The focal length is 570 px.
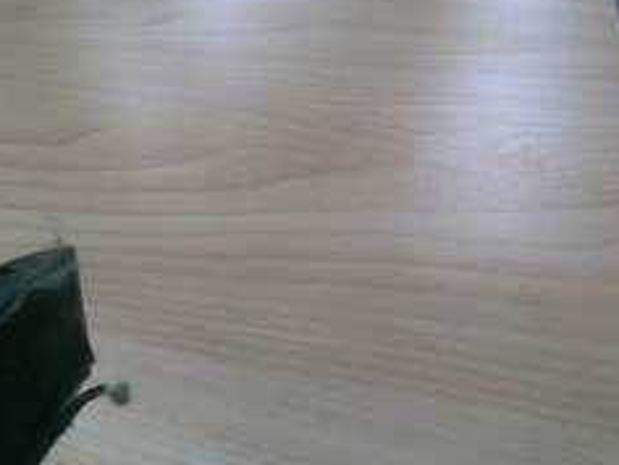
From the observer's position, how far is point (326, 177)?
0.194 m

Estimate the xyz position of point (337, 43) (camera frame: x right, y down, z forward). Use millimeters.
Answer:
(13, -88, 264)

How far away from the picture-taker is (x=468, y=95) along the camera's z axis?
22.7 centimetres

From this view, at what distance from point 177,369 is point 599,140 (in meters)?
0.164

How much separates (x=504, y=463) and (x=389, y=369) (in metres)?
0.033

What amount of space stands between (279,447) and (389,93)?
152mm

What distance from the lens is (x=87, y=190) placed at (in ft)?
0.640

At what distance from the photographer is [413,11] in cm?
28.5

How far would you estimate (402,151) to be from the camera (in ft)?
0.667

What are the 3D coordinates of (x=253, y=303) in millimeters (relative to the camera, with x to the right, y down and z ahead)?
(-15, 19, 157)

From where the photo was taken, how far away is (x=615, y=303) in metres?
0.151

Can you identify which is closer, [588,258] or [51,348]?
[51,348]

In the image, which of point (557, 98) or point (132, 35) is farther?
point (132, 35)

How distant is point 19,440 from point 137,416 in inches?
2.55

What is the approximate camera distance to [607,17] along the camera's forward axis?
27.1 cm

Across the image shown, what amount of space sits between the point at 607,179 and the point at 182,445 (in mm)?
155

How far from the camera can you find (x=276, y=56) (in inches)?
10.11

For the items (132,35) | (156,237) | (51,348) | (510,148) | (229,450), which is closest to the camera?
(51,348)

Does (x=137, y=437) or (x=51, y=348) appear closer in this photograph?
(x=51, y=348)

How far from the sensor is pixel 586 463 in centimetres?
12.2

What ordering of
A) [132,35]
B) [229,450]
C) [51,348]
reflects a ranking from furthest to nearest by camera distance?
[132,35] → [229,450] → [51,348]

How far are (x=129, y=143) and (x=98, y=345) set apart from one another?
0.298 feet

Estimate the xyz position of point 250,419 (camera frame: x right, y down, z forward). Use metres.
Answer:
(-0.014, 0.043, 0.133)
